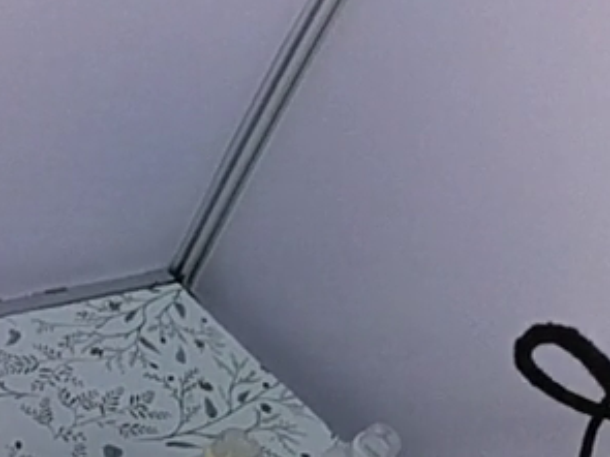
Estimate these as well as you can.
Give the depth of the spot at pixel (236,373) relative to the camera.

~80.3 centimetres.

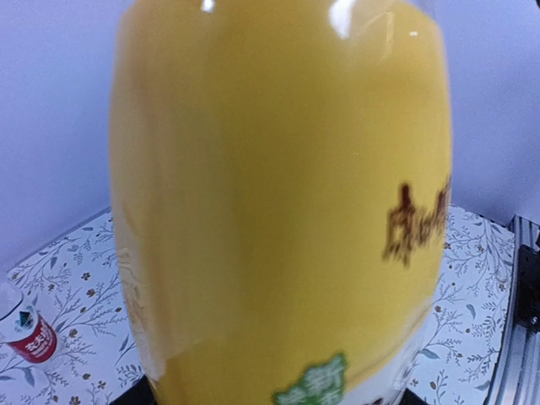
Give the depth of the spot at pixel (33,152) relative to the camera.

~39.9 centimetres.

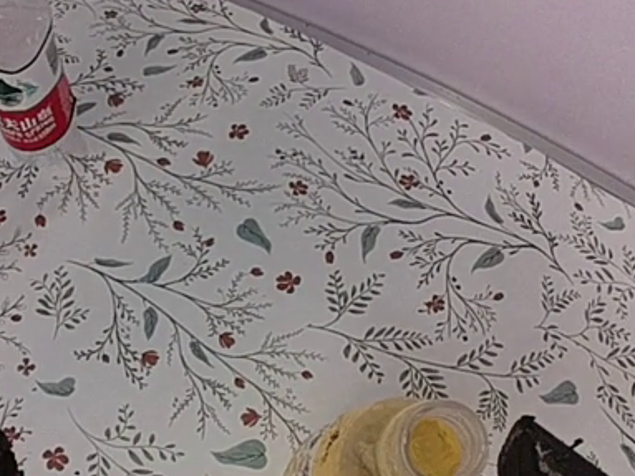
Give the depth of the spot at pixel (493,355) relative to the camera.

~38.9 centimetres.

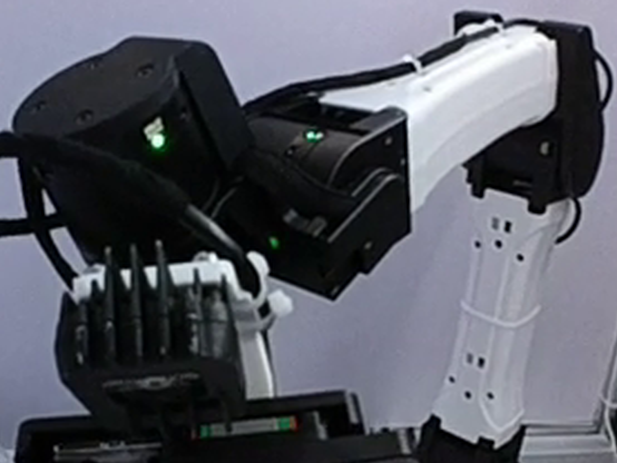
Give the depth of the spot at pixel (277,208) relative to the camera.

~28.4 centimetres.

